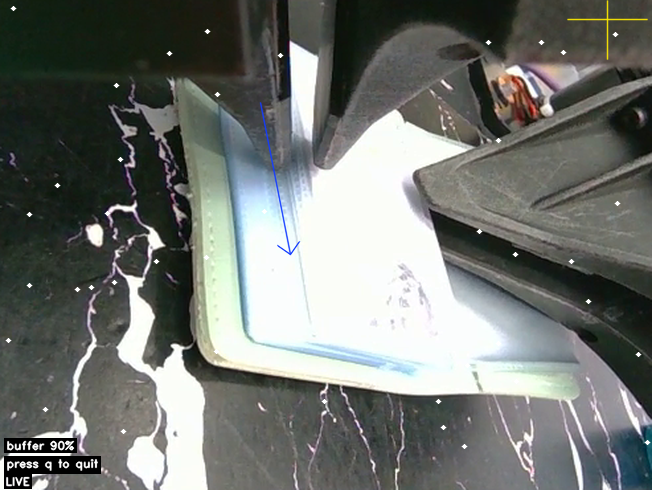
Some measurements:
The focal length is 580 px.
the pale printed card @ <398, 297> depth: 15.7 centimeters
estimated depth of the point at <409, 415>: 16.7 centimeters
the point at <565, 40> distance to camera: 3.3 centimeters
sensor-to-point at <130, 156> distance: 12.3 centimeters
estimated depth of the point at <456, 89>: 33.3 centimeters
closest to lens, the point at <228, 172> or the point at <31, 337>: the point at <31, 337>
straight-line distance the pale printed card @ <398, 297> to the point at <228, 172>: 5.7 centimeters
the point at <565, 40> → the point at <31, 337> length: 9.0 centimeters
